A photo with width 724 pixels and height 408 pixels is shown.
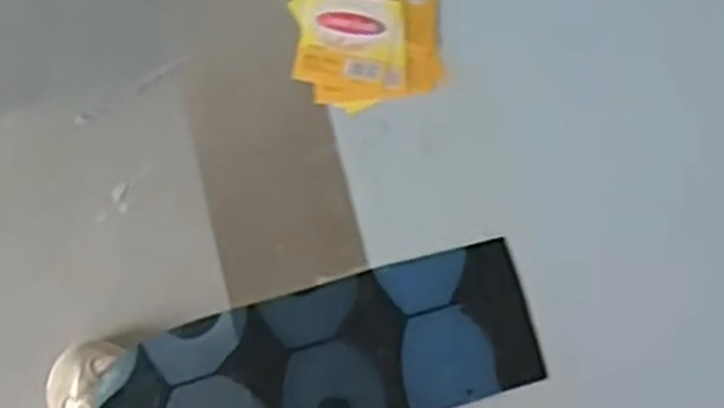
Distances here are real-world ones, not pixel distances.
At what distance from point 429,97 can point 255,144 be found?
7.5cm

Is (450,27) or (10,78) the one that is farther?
(10,78)

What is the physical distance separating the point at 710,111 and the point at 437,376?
161 mm

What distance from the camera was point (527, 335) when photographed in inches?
13.97

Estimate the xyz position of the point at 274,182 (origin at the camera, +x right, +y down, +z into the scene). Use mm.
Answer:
(-35, -9, 375)

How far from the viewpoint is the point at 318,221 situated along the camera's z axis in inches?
14.59

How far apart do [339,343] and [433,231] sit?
0.059 m

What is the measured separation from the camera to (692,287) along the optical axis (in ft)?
1.209

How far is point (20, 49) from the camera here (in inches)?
36.89

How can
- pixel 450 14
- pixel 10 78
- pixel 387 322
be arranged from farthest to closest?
pixel 10 78 > pixel 450 14 > pixel 387 322

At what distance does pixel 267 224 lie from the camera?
37.0 cm

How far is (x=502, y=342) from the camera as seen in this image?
13.96 inches

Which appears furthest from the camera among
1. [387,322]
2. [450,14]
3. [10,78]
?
[10,78]

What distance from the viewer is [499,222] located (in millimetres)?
370

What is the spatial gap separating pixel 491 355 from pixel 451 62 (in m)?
0.125

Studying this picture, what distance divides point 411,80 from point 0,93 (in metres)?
0.662

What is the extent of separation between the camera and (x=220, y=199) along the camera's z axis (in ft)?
1.214

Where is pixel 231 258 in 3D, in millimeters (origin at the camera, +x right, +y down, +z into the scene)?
(-52, 22, 367)

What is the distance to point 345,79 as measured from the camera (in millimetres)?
389

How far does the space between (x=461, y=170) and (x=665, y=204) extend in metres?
0.086

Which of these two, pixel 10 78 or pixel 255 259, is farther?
pixel 10 78

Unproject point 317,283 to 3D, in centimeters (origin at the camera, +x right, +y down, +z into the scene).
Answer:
(-1.8, 3.2, 36.7)

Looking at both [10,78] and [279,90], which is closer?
[279,90]
